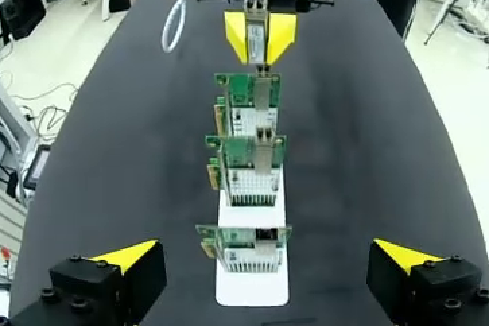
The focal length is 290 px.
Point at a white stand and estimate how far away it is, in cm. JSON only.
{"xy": [236, 290], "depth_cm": 28.3}
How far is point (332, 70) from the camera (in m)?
0.497
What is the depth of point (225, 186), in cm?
27.7
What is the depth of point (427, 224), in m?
0.334
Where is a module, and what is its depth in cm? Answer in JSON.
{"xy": [245, 169], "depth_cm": 25.4}
